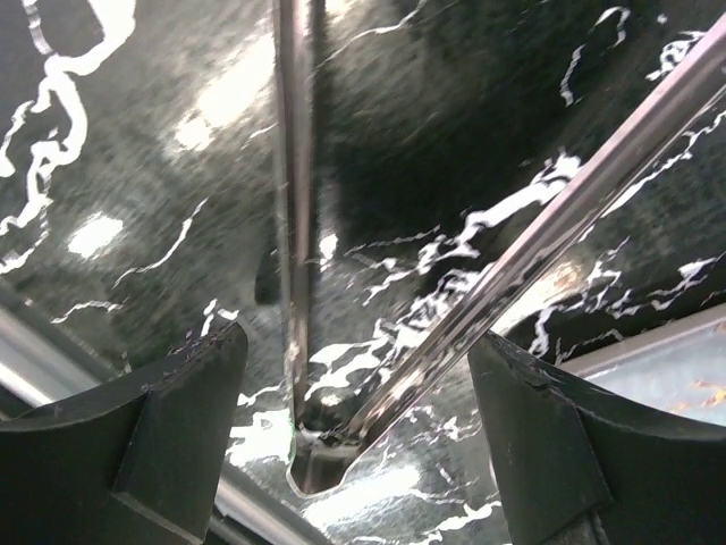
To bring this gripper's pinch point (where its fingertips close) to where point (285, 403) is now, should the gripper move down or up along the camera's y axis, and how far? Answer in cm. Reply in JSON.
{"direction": "down", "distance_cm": 3.3}

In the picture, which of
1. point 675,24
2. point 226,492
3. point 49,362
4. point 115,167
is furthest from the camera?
point 226,492

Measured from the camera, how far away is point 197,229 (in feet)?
0.476

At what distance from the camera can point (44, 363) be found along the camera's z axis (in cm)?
18.6

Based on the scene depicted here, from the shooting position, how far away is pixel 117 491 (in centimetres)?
7.0

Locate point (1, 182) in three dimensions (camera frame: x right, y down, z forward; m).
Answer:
(-0.119, -0.031, 0.144)

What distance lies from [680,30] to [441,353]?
0.371 ft

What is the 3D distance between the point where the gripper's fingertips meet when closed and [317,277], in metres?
0.024

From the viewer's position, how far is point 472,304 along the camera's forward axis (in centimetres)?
14.8

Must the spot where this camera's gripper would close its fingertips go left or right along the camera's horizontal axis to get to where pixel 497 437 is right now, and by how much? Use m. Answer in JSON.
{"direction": "right", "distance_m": 0.038}

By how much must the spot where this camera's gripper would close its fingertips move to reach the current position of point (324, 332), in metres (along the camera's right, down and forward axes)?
(-0.013, 0.001, 0.011)

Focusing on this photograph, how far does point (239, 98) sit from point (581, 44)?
8.9 cm

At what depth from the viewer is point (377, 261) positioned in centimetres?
14.4

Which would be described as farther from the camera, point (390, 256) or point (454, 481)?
point (454, 481)

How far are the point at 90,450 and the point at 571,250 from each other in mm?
129

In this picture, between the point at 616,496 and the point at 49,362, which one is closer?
the point at 616,496

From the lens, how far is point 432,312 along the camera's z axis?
5.97 inches

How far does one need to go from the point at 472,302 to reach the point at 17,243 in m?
0.161

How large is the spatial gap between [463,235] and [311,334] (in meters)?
0.065

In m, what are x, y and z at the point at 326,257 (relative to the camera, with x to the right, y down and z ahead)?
(-0.013, -0.006, 0.145)

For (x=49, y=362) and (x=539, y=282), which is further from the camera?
(x=49, y=362)

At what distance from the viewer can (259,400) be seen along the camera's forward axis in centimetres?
18.2

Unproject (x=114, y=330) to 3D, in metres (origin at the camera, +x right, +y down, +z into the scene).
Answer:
(-0.098, 0.021, 0.172)

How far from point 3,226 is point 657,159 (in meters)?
0.208

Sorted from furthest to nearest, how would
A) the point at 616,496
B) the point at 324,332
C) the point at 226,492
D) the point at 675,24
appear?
the point at 226,492 > the point at 324,332 > the point at 675,24 > the point at 616,496

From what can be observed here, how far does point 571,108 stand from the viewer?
0.377 feet

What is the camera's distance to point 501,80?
0.113 m
